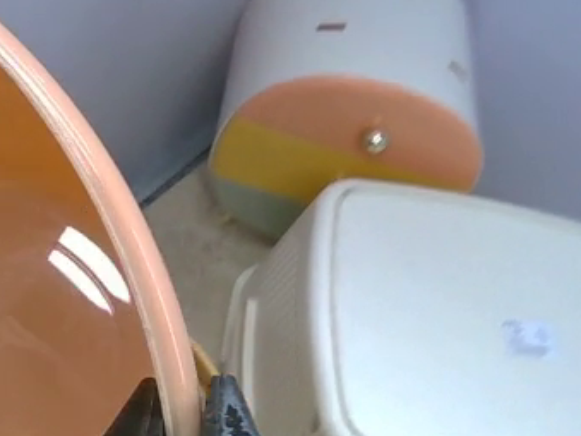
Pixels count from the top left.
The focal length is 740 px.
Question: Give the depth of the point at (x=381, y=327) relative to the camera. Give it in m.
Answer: 0.541

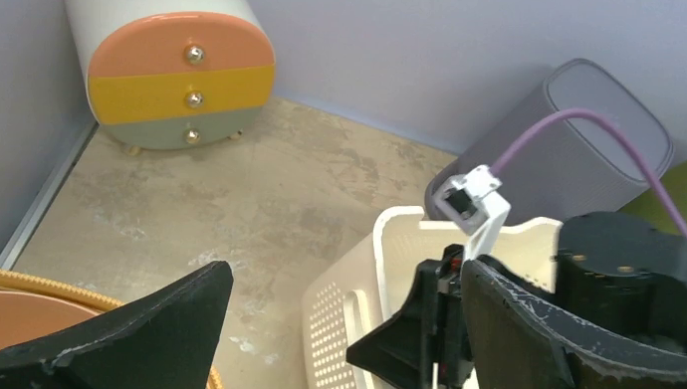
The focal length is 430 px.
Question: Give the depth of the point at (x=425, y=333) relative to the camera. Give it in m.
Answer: 0.297

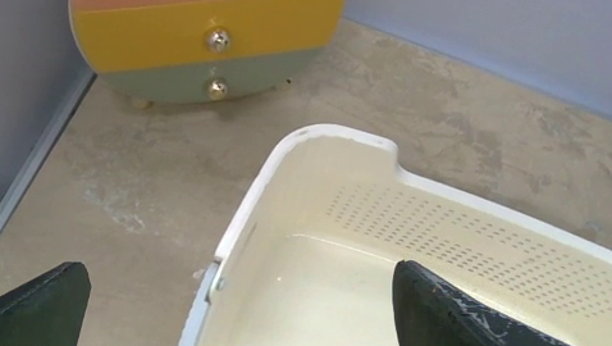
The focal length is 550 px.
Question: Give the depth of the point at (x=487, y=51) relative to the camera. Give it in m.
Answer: 0.658

